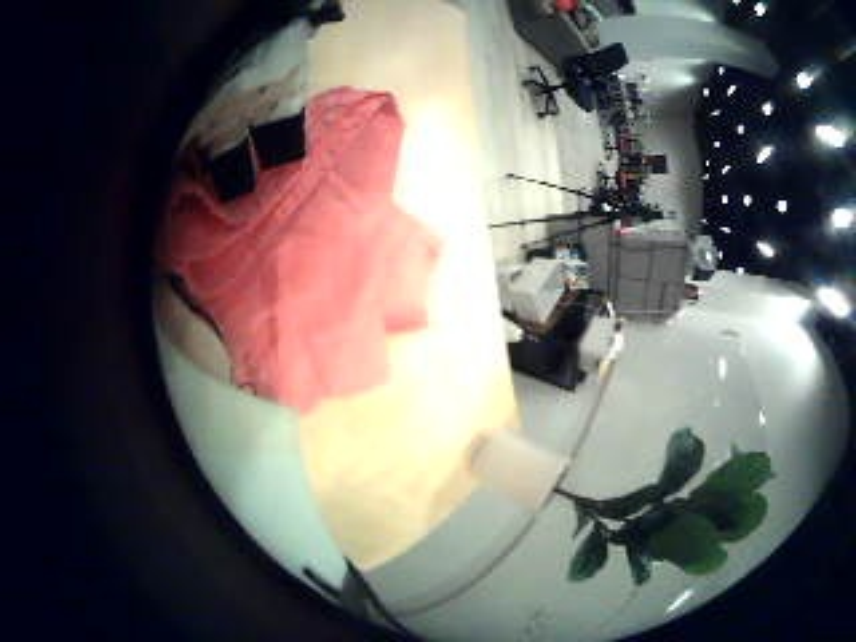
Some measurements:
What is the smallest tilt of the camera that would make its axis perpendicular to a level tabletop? approximately 35 deg
